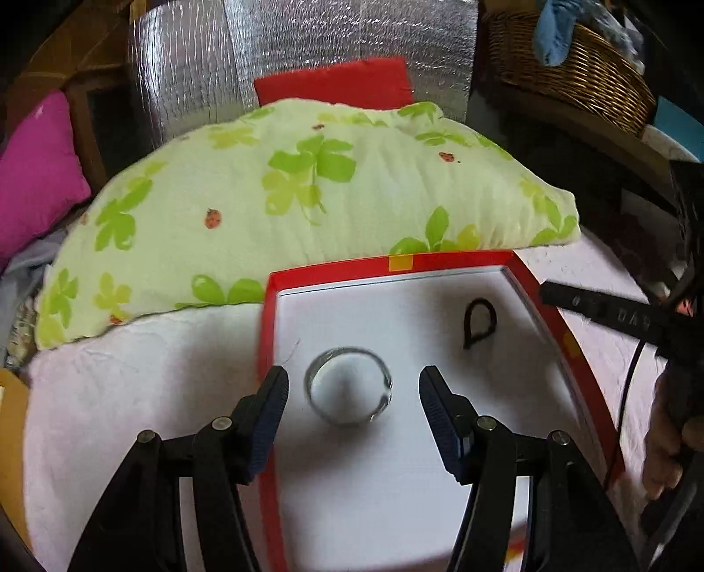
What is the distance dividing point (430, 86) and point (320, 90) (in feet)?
1.081

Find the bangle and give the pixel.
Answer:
[349, 386]

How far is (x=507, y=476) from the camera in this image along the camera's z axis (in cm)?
5.1

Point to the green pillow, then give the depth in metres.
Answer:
(286,198), 0.238 metres

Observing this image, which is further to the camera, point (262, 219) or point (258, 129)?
point (258, 129)

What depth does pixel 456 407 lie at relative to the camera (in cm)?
8.4

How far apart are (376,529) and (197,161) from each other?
374 mm

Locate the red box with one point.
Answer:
[568,335]

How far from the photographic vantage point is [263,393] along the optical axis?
93 millimetres

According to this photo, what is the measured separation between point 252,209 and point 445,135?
0.266 metres

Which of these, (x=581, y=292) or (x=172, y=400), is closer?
(x=581, y=292)

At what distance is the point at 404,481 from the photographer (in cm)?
14.8

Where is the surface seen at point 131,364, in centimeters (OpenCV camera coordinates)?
(-23.1, 6.5, 20.8)

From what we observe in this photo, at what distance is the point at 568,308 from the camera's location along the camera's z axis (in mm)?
140

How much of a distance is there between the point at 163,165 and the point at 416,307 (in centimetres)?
33.6

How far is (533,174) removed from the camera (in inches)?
12.91

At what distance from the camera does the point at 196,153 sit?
0.246 m

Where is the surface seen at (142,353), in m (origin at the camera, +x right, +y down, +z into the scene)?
(-0.221, 0.054, 0.219)

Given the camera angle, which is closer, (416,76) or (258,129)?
(258,129)

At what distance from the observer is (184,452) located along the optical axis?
2.48 inches
